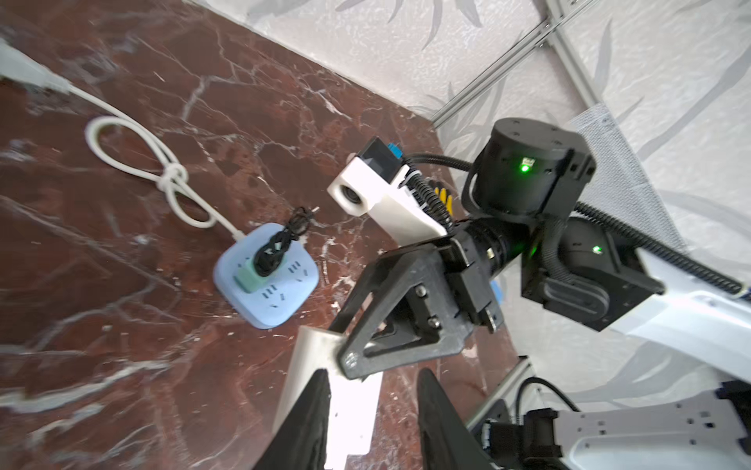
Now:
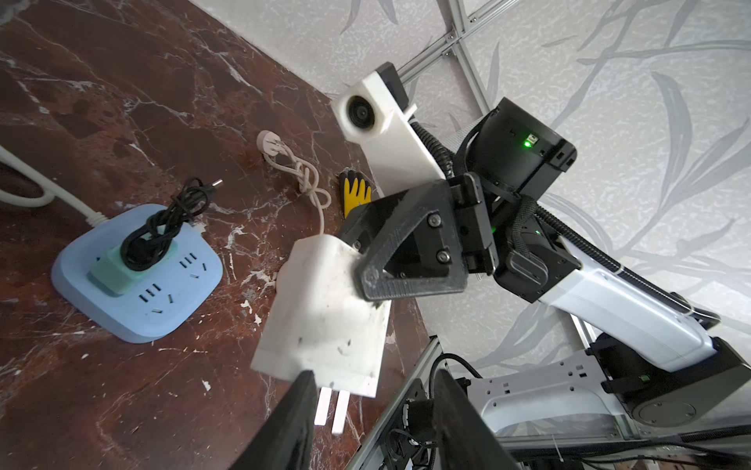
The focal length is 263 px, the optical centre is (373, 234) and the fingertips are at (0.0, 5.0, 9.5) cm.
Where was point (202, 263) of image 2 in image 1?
[303, 269]
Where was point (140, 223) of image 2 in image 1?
[264, 240]
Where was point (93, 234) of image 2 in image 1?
[236, 247]
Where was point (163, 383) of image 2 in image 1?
[276, 361]
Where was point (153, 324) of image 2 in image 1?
[271, 316]
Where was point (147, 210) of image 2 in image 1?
[268, 228]
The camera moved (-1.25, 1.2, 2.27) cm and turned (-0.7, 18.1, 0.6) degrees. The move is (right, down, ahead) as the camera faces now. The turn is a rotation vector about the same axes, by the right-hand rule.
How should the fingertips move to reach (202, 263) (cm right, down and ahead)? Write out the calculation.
In image 1: (303, 269)
Lens distortion: small
With the camera's turn undone = (303, 269) rotated by (0.7, -18.1, -0.6) degrees = (203, 272)
Shift in y = 272 − 263 = 9 px, too small to triangulate
Depth by eye ≈ 26.9 cm
Right of the camera ≈ -17.5 cm
Down from the camera ≈ 2.8 cm
Offset = (right, down, depth) − fingertips = (-17.5, 2.8, 26.9) − (0.0, 5.0, 9.5) = (-17.5, -2.2, 17.4) cm
Between the fingers? no
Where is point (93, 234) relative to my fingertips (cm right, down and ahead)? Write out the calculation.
In image 1: (236, 247)
Lens distortion: small, but non-square pixels can throw off triangulation
Depth by eye ≈ 20.8 cm
Right of the camera = (x − centre x) × depth / focal length = (93 − 373) × 20.8 / 263 = -22.1 cm
Down from the camera = (y − centre y) × depth / focal length = (234 − 234) × 20.8 / 263 = 0.0 cm
Offset = (right, down, depth) − fingertips = (-22.1, 0.0, 20.8) − (0.0, 5.0, 9.5) = (-22.1, -5.0, 11.3) cm
Between the fingers? no
